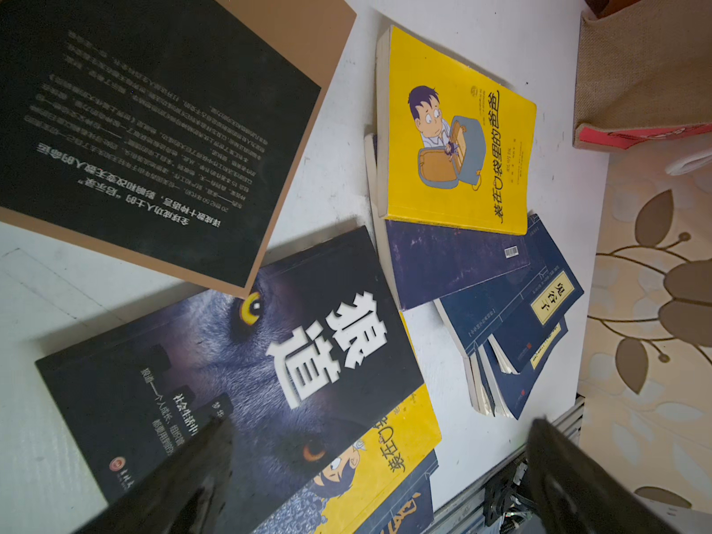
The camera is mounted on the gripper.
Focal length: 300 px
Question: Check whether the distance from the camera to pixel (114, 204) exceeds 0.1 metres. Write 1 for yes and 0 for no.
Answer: 1

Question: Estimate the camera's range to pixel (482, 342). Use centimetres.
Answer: 33 centimetres

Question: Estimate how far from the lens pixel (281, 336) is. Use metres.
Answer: 0.22 metres

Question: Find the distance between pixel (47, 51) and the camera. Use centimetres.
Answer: 15 centimetres

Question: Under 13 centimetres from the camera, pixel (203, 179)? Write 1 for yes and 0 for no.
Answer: 0

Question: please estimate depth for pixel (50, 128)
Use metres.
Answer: 0.15 metres

